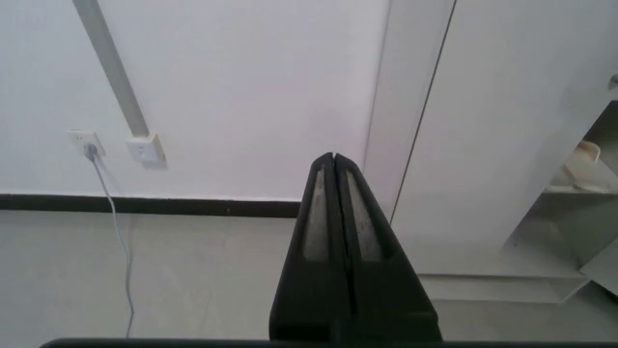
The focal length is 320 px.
Q1. By how much does the camera's distance to the spot at pixel (27, 208) exceed its distance to the spot at pixel (70, 124)? A rough figure will do. Spell it out.
A1. Eighteen centimetres.

Q2. how far away is the spot at pixel (148, 194) from the camera in this shot
A rough figure will do. Spell it out.
A2. Eighty-six centimetres.

Q3. the camera and the spot at pixel (94, 311) less than 40 centimetres apart? True or false?
A3. False.

Q4. Which has the lower depth value, the spot at pixel (32, 228) or the spot at pixel (210, 131)?
A4. The spot at pixel (210, 131).

Q5. How far is the spot at pixel (60, 298) from where the picture was taken? A rough figure will do. Spell it out.
A5. Seventy-five centimetres.

Q6. What's the distance between the spot at pixel (27, 208) and the spot at pixel (32, 228)? A rough figure will do. Spell it out.
A6. Seven centimetres.

Q7. Compute the norm of the vector from the spot at pixel (148, 194) to the spot at pixel (60, 298). A rough figure will do. Spell it out.
A7. Thirty-one centimetres.

